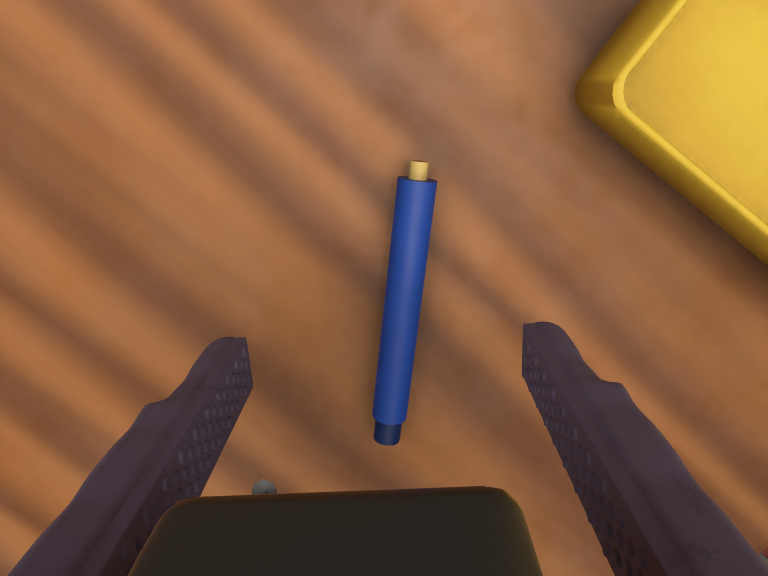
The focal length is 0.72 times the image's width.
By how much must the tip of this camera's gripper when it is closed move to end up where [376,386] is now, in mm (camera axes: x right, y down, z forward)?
(-4, 24, 82)

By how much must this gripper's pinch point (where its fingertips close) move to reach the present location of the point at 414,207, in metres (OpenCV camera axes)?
(0.012, -0.052, 0.051)

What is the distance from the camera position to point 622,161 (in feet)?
0.746

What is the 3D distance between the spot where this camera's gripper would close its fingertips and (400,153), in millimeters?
96

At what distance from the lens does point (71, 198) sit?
236 mm

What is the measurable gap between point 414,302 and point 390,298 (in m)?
0.010

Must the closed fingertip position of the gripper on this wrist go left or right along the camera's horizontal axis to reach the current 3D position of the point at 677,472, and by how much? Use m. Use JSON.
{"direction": "right", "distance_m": 0.050}

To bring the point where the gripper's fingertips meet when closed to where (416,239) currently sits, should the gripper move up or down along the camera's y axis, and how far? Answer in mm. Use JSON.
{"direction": "up", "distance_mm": 39}

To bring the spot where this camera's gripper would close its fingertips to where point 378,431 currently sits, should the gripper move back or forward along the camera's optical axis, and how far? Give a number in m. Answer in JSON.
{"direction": "forward", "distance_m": 0.087}

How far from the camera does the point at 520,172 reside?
230 millimetres

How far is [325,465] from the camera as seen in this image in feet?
0.904

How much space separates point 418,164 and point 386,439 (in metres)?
0.123

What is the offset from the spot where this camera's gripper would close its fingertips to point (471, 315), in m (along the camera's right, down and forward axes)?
(0.039, -0.008, 0.082)

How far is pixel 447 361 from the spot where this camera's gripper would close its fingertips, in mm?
95

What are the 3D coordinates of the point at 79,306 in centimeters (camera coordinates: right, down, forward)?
(-13.7, 0.8, 25.1)

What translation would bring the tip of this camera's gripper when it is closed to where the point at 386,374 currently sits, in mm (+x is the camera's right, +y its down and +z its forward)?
(1, 17, 75)

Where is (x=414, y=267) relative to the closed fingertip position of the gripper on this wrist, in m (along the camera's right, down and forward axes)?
(0.012, -0.028, 0.059)

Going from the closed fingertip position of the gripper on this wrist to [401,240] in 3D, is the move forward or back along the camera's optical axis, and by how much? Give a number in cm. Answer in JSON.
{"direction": "forward", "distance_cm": 5.7}

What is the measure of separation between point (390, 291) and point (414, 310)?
1.3 centimetres

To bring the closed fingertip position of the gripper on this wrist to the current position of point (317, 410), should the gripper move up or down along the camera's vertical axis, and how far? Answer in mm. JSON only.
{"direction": "down", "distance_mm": 38}
